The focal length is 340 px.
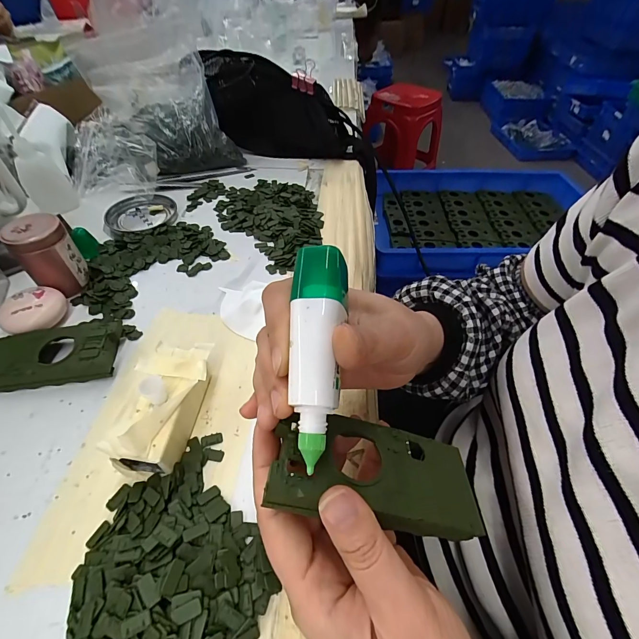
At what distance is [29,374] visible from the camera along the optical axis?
0.248m

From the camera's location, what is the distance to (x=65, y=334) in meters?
0.271

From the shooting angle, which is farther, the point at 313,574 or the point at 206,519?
the point at 206,519

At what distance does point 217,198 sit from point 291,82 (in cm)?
20.0

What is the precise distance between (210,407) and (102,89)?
468 millimetres

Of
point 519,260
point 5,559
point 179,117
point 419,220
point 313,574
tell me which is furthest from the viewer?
point 419,220

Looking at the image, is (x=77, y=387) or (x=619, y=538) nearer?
(x=619, y=538)

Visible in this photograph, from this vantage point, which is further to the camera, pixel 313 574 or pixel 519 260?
pixel 519 260

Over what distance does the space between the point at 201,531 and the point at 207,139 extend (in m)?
0.463

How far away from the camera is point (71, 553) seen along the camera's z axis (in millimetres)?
191

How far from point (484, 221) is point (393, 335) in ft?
2.719

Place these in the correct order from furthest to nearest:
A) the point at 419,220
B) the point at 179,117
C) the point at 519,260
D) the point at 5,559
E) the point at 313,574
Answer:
the point at 419,220, the point at 179,117, the point at 519,260, the point at 5,559, the point at 313,574

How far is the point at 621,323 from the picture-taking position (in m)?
0.187

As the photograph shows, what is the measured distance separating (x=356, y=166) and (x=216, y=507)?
470mm

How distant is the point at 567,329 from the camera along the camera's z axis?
0.217 meters

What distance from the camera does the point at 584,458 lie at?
182 mm

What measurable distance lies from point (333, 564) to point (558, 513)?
0.437 ft

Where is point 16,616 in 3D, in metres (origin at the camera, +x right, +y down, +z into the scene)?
(-0.155, 0.152, 0.174)

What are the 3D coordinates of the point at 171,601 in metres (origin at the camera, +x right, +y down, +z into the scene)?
(-0.073, 0.138, 0.167)

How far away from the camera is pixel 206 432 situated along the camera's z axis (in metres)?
0.239

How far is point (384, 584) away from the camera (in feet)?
0.427

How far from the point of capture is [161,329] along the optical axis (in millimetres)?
296

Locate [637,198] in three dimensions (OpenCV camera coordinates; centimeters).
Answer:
(18.9, -7.2, 20.2)
